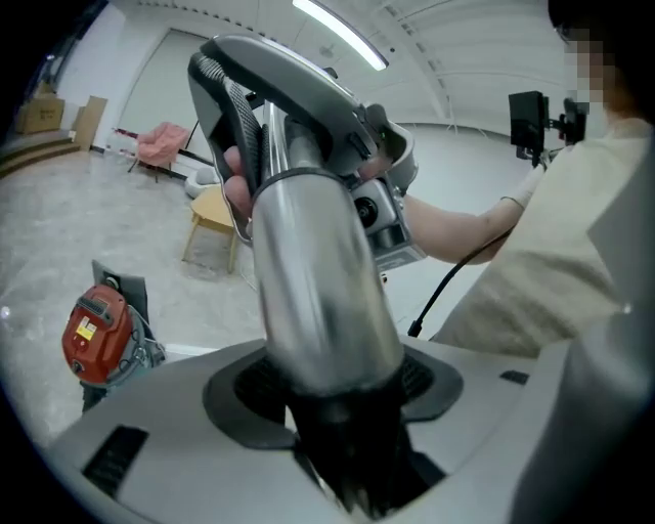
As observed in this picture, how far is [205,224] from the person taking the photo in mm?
909

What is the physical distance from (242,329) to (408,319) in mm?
1429

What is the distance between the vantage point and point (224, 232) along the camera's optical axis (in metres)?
1.005

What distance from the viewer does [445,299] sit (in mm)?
1175

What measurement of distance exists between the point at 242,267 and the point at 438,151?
102.72 inches

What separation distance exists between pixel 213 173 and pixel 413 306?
3.167 meters

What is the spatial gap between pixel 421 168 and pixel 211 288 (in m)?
2.524

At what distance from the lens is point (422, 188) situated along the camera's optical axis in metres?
1.572

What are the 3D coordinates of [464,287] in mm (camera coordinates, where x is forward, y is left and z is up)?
(1081, -1142, -214)

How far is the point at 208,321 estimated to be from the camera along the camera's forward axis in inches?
30.40

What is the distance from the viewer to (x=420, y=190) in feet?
5.213

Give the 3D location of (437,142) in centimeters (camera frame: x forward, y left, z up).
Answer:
(146.8, -138.0, 155.1)

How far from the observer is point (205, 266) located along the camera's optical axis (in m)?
1.079

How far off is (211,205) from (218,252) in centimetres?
48.3

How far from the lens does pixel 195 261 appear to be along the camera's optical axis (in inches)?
41.29

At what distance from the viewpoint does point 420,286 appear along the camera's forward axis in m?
1.380

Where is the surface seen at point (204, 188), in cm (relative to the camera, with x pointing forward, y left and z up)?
(169.3, 177.4, 103.1)
